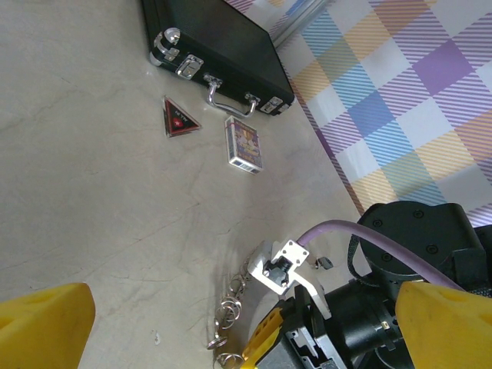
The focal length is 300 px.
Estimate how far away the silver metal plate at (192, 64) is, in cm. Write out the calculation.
Actual size: about 3.9 cm
Opposite edges: (181, 77), (197, 57)
Size in pixels = sqrt((197 - 181)^2 + (77 - 57)^2) = 26 px
Depth = focal length * actual size / size in pixels = 300 * 3.9 / 26 = 45.0 cm
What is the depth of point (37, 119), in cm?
28.4
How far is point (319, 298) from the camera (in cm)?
25.4
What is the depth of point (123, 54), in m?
0.411
